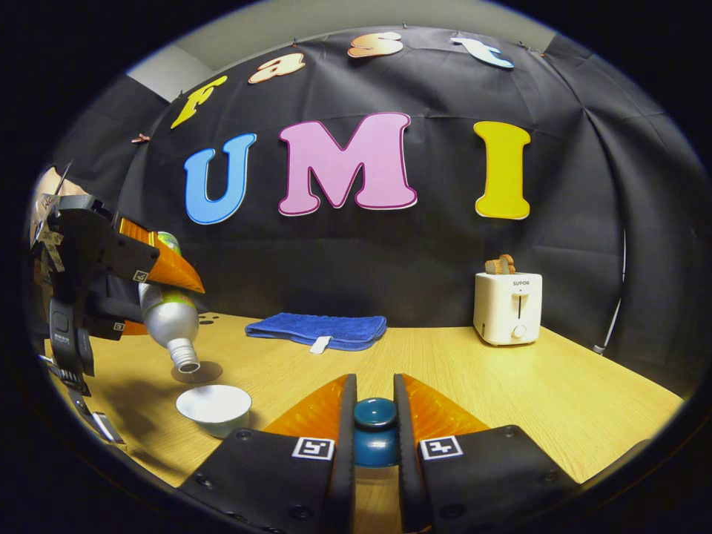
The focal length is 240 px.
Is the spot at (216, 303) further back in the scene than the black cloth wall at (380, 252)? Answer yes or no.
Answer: yes
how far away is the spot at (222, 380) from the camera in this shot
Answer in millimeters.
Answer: 297 millimeters.
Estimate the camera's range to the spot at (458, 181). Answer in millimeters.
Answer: Close to 525 millimeters.
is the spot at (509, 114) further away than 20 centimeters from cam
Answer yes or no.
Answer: yes
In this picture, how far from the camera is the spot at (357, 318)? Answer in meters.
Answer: About 0.665 meters from the camera.
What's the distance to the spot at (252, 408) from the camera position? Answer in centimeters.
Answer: It's 22.9 centimeters away.
